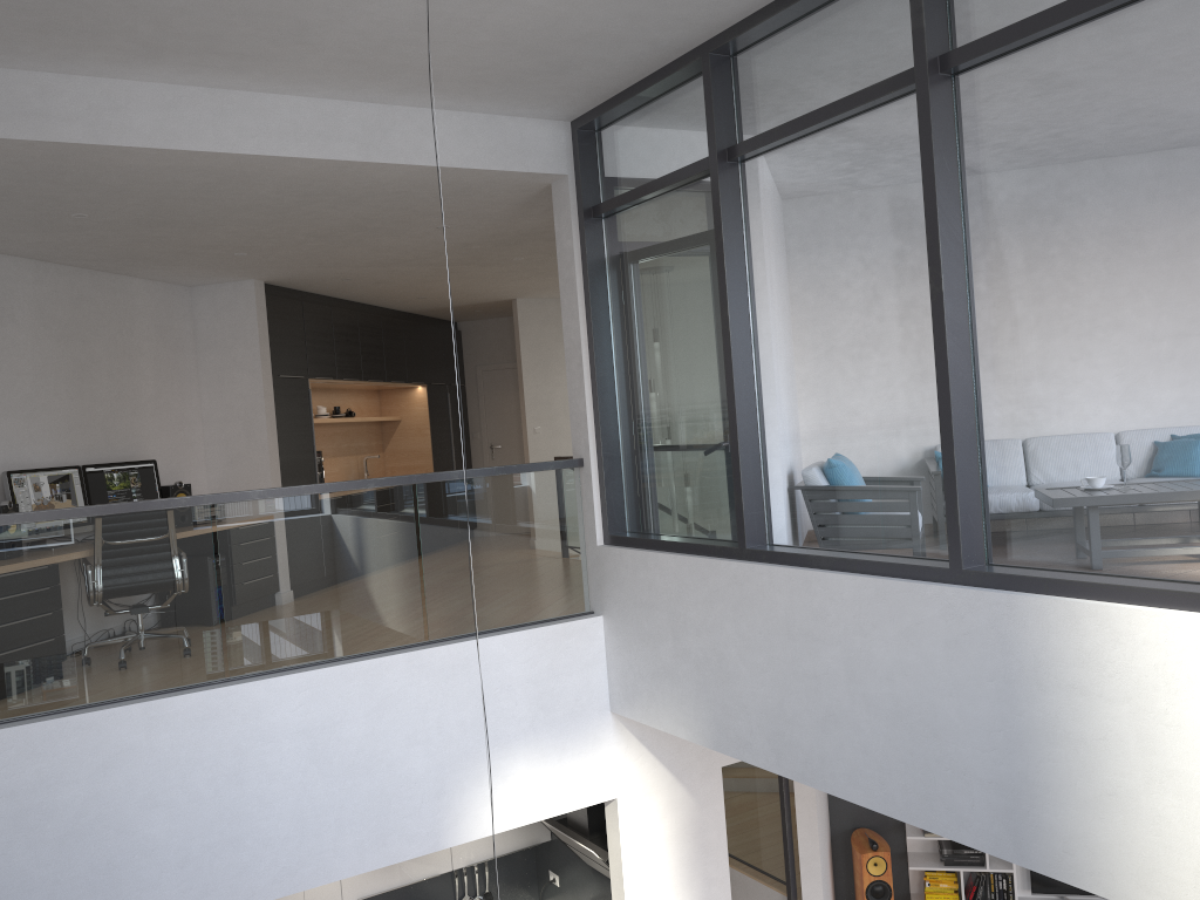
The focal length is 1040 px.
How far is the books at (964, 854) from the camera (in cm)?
850.8
